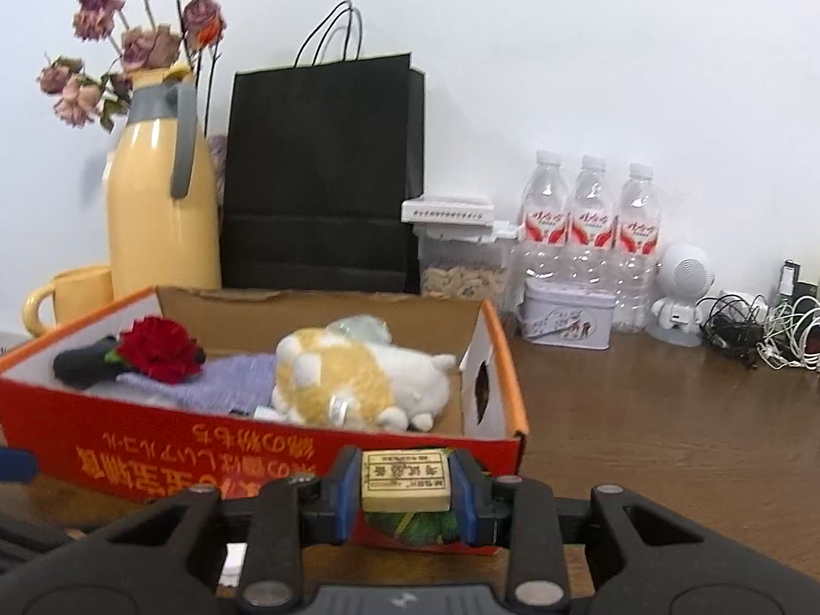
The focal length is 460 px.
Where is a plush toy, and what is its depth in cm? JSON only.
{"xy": [337, 382], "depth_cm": 22.5}
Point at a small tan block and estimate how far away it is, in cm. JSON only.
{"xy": [396, 480], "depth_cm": 12.6}
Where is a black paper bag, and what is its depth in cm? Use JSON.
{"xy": [324, 155], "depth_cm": 52.1}
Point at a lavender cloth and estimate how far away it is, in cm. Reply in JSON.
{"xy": [217, 379], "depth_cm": 30.9}
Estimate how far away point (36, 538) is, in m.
0.091
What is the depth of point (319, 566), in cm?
19.9
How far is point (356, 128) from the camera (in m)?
0.500
